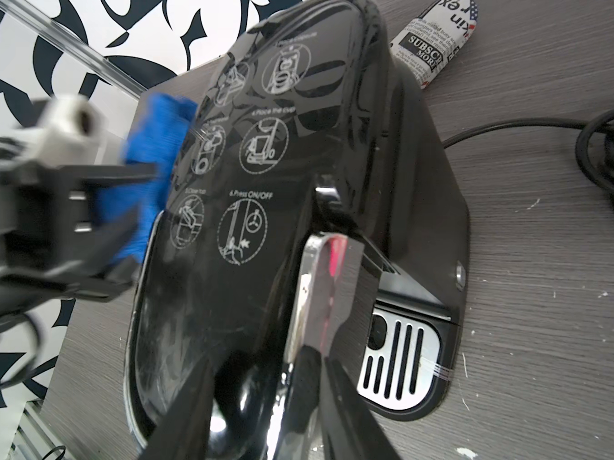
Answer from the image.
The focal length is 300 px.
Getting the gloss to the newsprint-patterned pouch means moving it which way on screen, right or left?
right
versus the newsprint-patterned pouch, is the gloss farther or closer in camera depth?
closer
